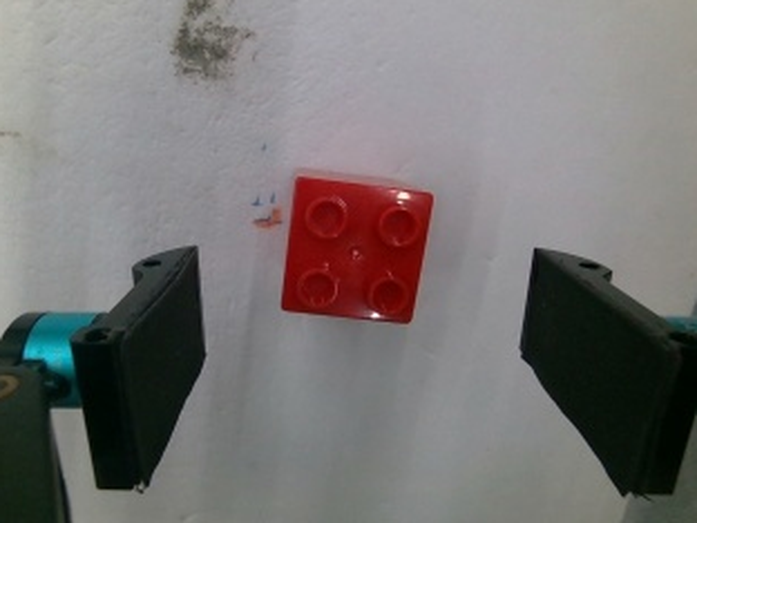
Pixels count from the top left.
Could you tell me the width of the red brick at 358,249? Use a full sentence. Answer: The real width of the red brick at 358,249 is roughly 3 cm.
